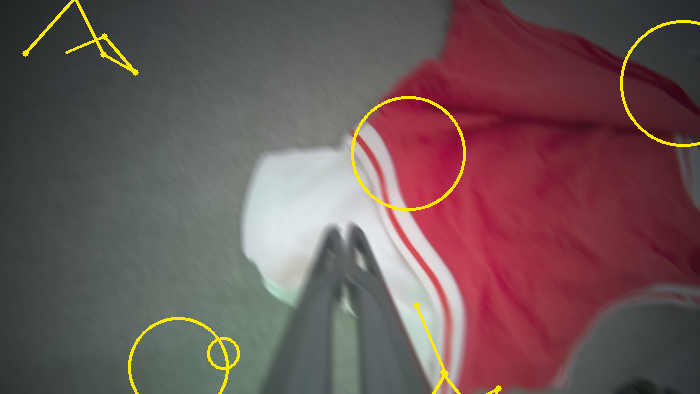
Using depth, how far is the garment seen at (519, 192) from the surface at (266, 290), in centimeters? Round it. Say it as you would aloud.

sixteen centimetres

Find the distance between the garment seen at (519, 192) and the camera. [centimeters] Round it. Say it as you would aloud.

sixteen centimetres

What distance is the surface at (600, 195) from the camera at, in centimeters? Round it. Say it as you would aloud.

seventeen centimetres

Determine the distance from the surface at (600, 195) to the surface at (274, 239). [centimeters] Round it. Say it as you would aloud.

twenty-one centimetres

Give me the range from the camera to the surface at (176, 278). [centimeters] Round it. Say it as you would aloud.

twelve centimetres

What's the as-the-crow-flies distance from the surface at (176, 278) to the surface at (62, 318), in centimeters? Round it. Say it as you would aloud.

five centimetres

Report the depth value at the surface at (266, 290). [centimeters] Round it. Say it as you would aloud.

thirteen centimetres

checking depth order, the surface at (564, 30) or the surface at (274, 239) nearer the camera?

the surface at (274, 239)

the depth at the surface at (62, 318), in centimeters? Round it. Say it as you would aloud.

eleven centimetres

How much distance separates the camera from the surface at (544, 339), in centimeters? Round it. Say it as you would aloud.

thirteen centimetres

